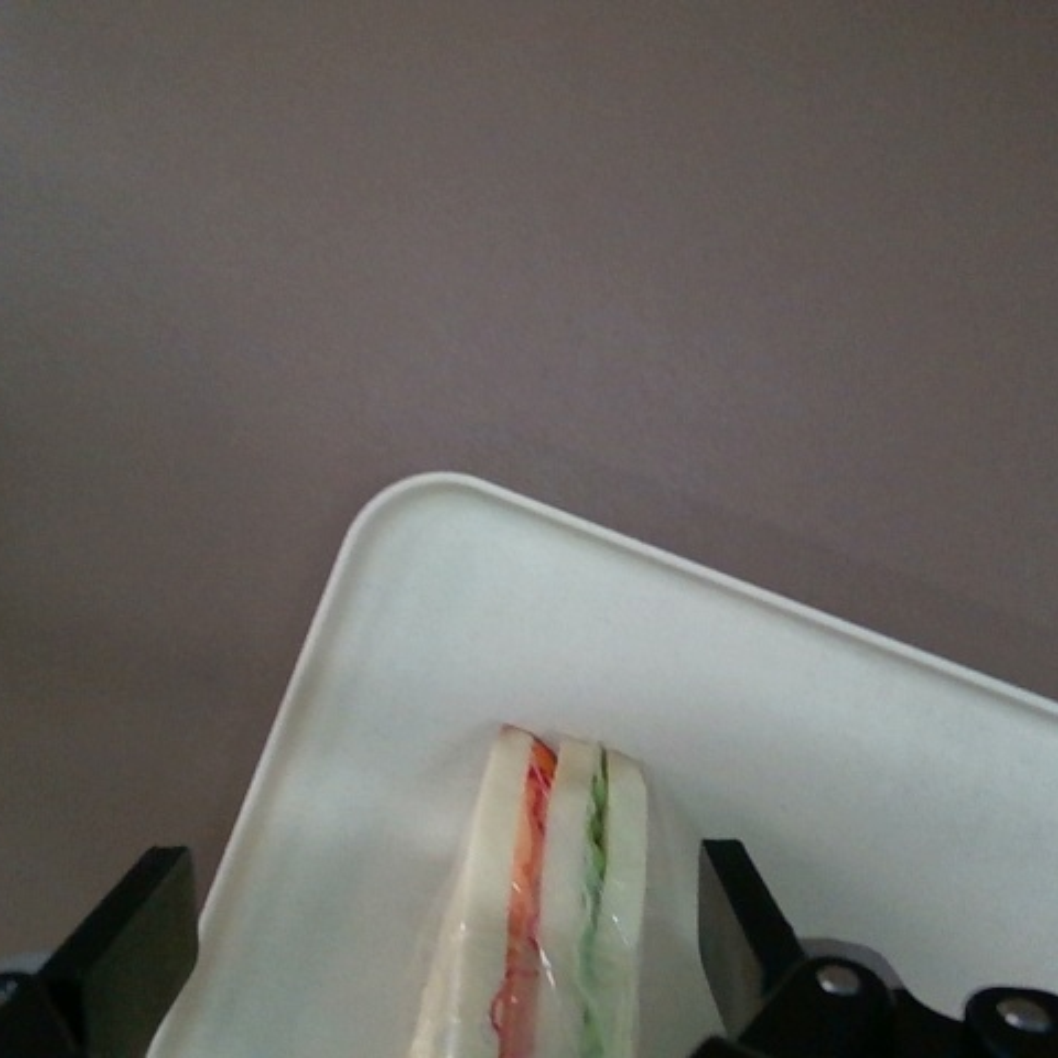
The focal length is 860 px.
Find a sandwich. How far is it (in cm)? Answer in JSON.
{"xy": [538, 931], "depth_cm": 21.9}
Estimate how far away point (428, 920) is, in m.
0.274
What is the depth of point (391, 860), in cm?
27.7
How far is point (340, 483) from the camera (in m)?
0.286
